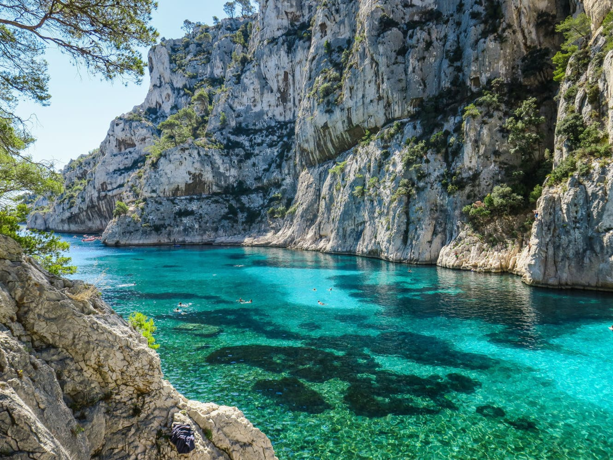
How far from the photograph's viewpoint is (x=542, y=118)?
33.9 metres

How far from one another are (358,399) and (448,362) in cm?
524

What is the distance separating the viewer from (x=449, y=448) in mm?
9306

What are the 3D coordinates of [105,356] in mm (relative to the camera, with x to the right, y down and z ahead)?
(-3540, 2228, 5973)

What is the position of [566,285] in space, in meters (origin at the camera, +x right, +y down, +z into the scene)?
(18.57, 3.98, 25.56)

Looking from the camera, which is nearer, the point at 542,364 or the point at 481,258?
the point at 542,364

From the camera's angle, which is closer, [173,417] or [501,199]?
[173,417]

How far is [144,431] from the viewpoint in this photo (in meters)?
6.01

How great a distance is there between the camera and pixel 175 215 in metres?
74.4

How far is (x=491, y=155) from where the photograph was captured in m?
36.6

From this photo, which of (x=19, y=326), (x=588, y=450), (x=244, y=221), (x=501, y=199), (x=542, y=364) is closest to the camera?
(x=19, y=326)

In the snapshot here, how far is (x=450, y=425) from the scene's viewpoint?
10.3m

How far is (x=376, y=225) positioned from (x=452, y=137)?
13971mm

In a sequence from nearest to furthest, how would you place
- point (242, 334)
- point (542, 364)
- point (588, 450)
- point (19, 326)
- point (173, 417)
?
1. point (19, 326)
2. point (173, 417)
3. point (588, 450)
4. point (542, 364)
5. point (242, 334)

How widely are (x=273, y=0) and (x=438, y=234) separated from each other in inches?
2747

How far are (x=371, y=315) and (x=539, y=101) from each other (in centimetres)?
3002

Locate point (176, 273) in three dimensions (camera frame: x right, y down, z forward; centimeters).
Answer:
(-1465, 493, 3851)

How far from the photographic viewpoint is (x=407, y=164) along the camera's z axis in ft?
142

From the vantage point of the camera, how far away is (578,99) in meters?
27.5

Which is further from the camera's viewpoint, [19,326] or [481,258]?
[481,258]

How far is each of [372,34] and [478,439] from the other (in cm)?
5219

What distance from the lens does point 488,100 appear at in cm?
3746

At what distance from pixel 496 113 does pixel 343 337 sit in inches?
1255
